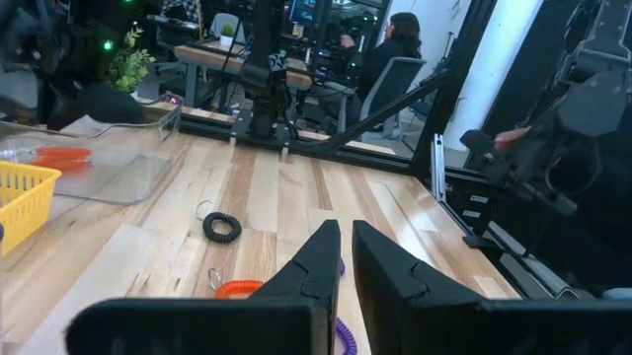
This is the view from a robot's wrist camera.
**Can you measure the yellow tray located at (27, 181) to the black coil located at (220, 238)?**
About 0.194 meters

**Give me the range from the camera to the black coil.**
About 0.364 meters

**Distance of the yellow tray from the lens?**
About 0.311 meters

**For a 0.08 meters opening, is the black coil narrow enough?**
Yes

